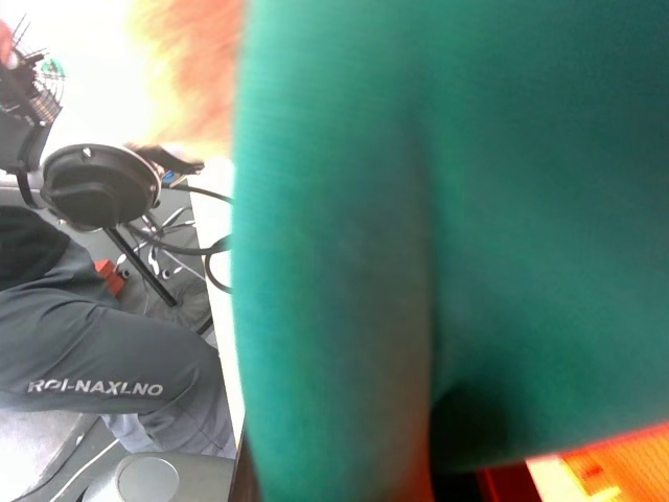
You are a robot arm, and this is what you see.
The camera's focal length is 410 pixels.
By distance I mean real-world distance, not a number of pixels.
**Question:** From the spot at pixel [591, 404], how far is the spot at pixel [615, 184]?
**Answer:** roughly 0.032 m

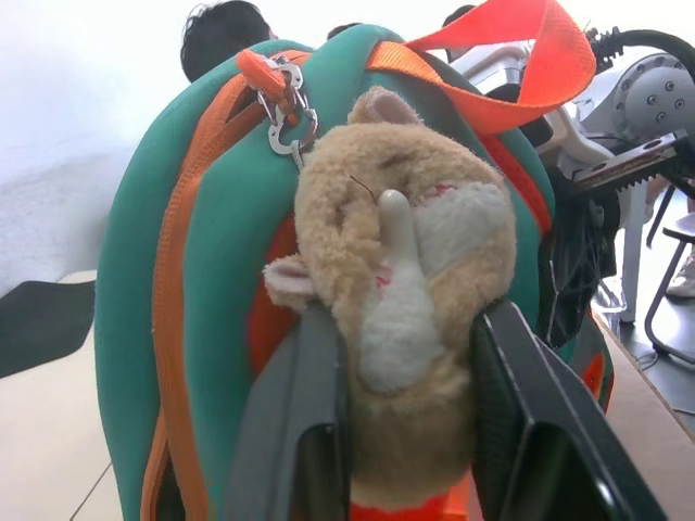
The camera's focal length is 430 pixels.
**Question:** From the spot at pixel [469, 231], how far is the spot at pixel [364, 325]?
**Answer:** roughly 0.027 m

